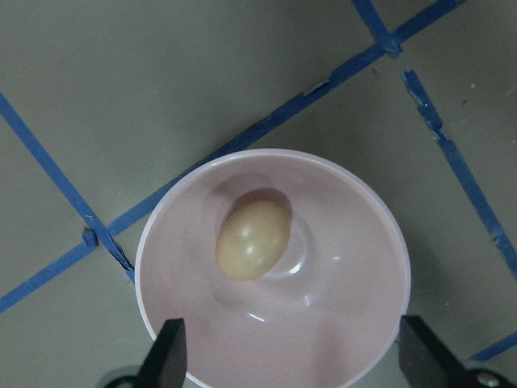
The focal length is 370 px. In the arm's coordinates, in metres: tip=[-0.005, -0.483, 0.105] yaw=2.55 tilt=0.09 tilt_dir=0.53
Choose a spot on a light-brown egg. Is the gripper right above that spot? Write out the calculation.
Light-brown egg: at (253, 240)
Going straight down, the gripper lands at: (284, 250)
Error right in the picture ≈ -0.019 m
Error up in the picture ≈ 0.016 m
Picture right, in the arm's axes = (cos(yaw), sin(yaw)) = (cos(2.55), sin(2.55)) = (-0.830, 0.558)
Picture up, in the arm's axes = (-sin(yaw), cos(yaw)) = (-0.558, -0.830)
Move = error right · picture right + error up · picture up = -0.019 · (-0.830, 0.558) + 0.016 · (-0.558, -0.830) = (0.007, -0.024) m
New position = tip + move = (-0.005, -0.483) + (0.007, -0.024) = (0.002, -0.507) m
Length of the move = √(0.007² + (-0.024)²) = 0.025 m
Lined up (within 0.02 m)? 0.025 ≥ 0.02, so no
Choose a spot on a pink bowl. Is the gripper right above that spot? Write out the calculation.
Pink bowl: at (355, 322)
Going straight down, the gripper lands at: (284, 250)
Error right in the picture ≈ 0.044 m
Error up in the picture ≈ -0.035 m
Picture right, in the arm's axes = (cos(yaw), sin(yaw)) = (cos(2.55), sin(2.55)) = (-0.830, 0.558)
Picture up, in the arm's axes = (-sin(yaw), cos(yaw)) = (-0.558, -0.830)
Move = error right · picture right + error up · picture up = 0.044 · (-0.830, 0.558) + (-0.035) · (-0.558, -0.830) = (-0.017, 0.054) m
New position = tip + move = (-0.005, -0.483) + (-0.017, 0.054) = (-0.022, -0.429) m
Length of the move = √((-0.017)² + 0.054²) = 0.057 m
Lined up (within 0.02 m)? 0.057 ≥ 0.02, so no
